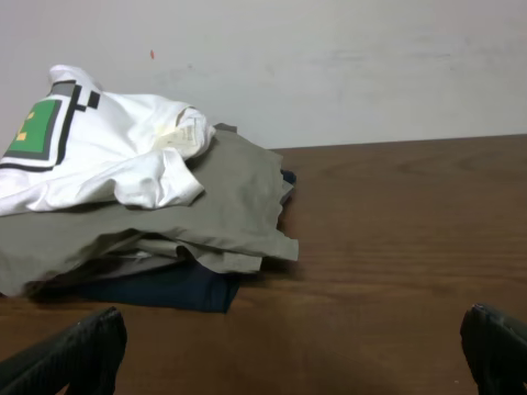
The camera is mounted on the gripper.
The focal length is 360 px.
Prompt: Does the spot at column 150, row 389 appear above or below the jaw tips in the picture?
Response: The spot at column 150, row 389 appears below the jaw tips in the picture.

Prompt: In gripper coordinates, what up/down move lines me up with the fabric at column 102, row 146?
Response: The up/down offset of the fabric at column 102, row 146 from the tool axis, in the gripper's frame, is 38 millimeters down.

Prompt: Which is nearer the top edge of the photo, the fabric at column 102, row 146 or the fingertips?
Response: The fabric at column 102, row 146 is nearer the top of the photo than the fingertips.

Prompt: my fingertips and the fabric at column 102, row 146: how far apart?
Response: The fingertips are 333 millimeters from the fabric at column 102, row 146.

